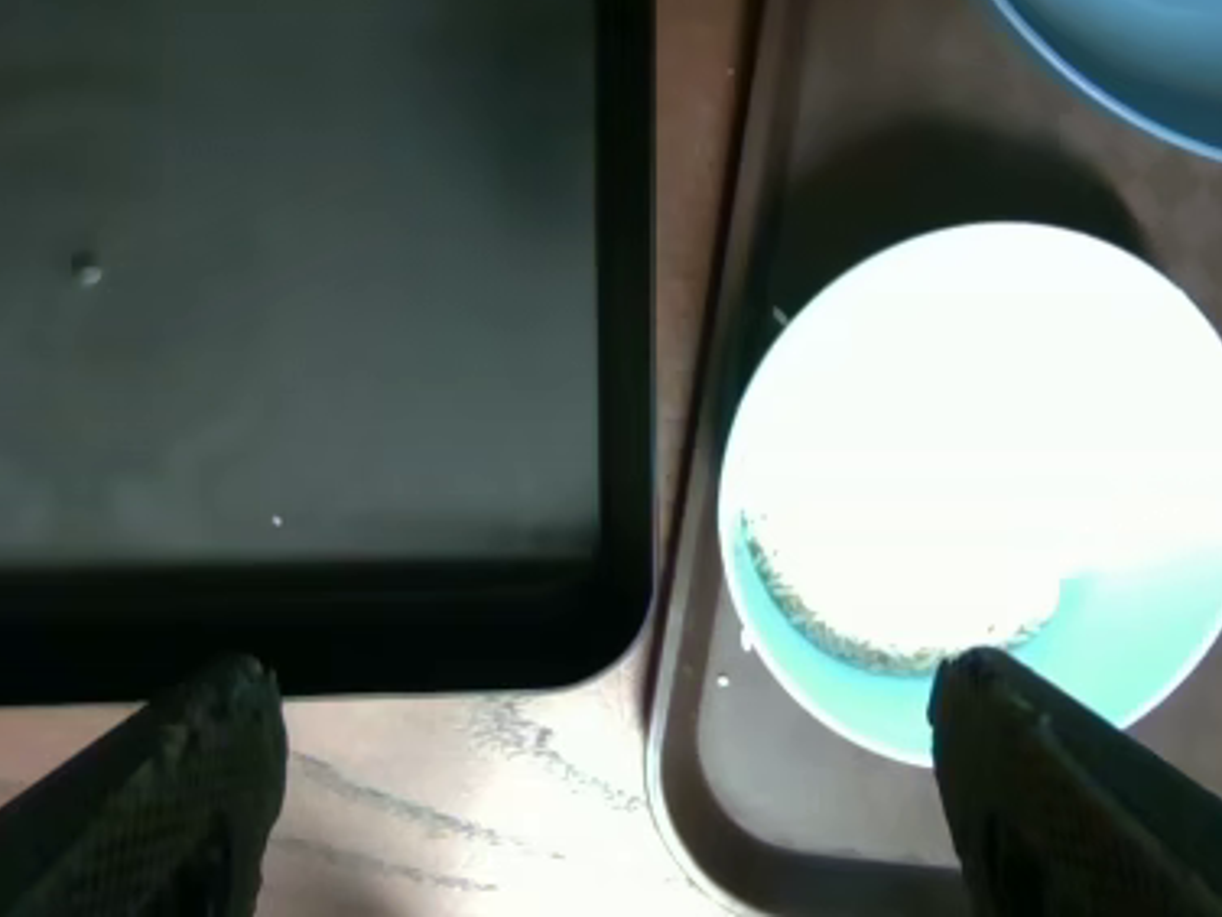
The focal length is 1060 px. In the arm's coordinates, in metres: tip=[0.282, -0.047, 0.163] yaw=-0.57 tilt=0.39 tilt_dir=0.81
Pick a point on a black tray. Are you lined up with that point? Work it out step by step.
Black tray: at (105, 118)
Going straight down, the gripper lands at: (540, 420)
Gap right in the picture ≈ -0.106 m
Gap up in the picture ≈ 0.072 m
Picture right, in the arm's axes = (cos(yaw), sin(yaw)) = (cos(-0.57), sin(-0.57)) = (0.842, -0.540)
Picture up, in the arm's axes = (-sin(yaw), cos(yaw)) = (0.540, 0.842)
Move = gap right · picture right + gap up · picture up = -0.106 · (0.842, -0.540) + 0.072 · (0.540, 0.842) = (-0.050, 0.118) m
New position = tip + move = (0.282, -0.047) + (-0.050, 0.118) = (0.232, 0.071) m
Distance to move = √((-0.050)² + 0.118²) = 0.128 m
Lined up (within 0.02 m)? 0.128 ≥ 0.02, so no
